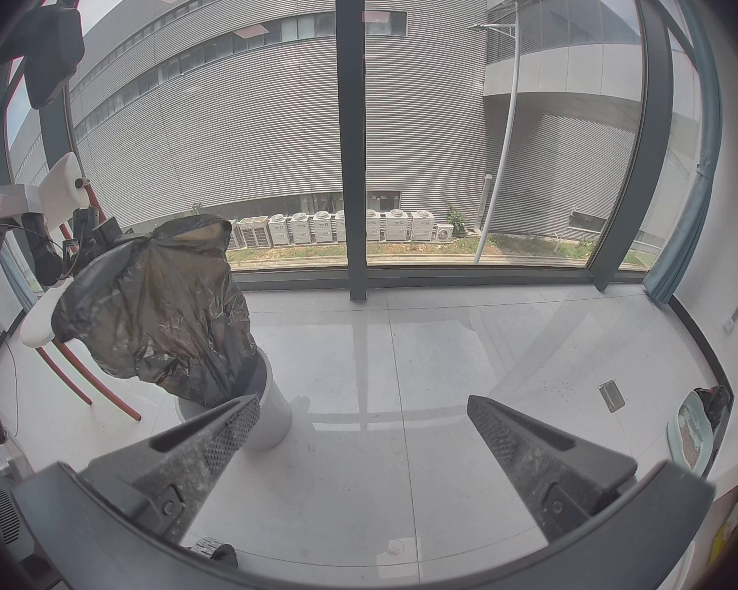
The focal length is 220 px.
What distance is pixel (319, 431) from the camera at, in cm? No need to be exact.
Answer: ~52cm.
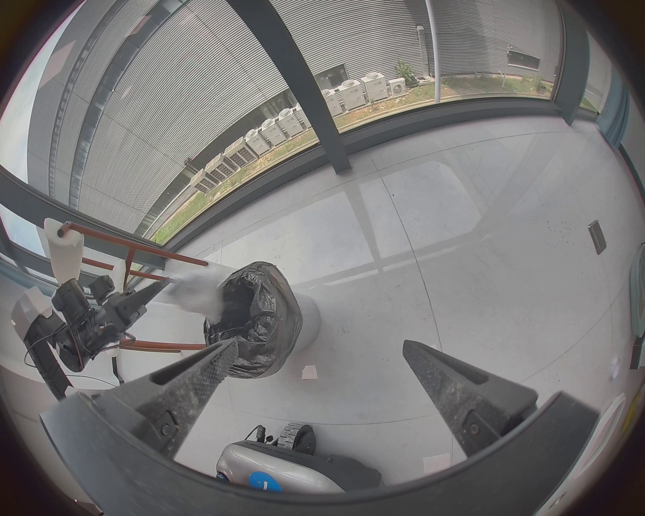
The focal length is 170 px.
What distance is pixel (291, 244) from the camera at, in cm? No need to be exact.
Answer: ~63cm.
